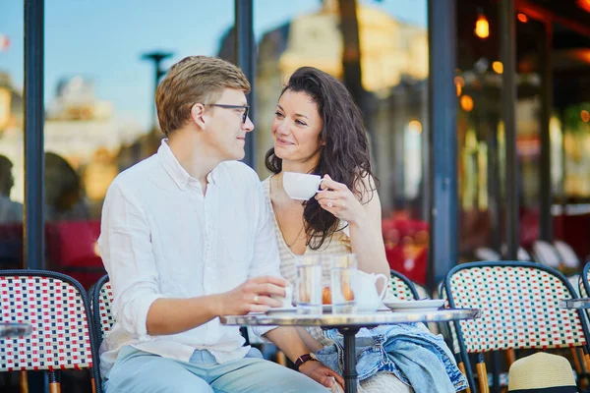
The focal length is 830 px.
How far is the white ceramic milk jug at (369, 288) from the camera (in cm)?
207.2
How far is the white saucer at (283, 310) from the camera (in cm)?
208.2
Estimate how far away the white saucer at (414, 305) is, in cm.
213.1
